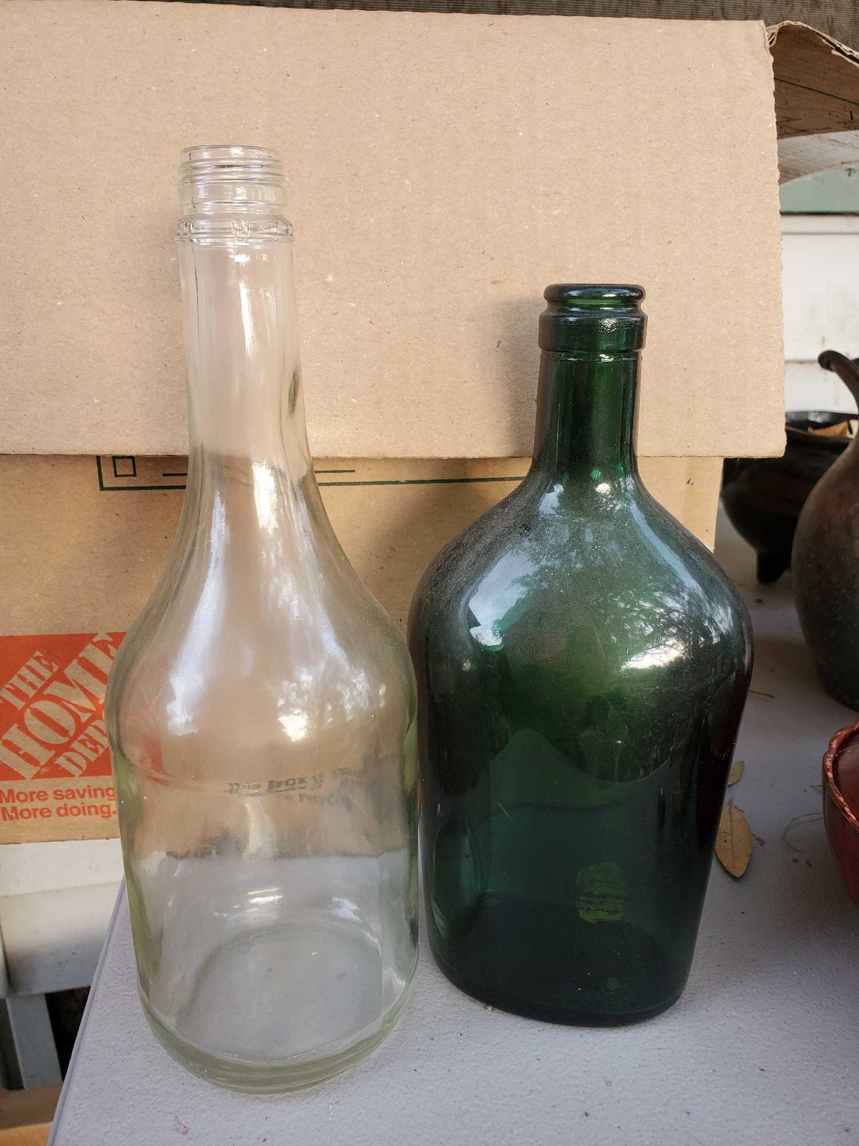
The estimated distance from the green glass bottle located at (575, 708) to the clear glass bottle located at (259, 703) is 10 cm.
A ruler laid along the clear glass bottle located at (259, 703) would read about 30 cm.
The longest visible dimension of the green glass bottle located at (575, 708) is 23 cm.
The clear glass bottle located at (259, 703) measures 10 cm across.
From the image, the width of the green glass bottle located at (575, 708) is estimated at 10 cm.
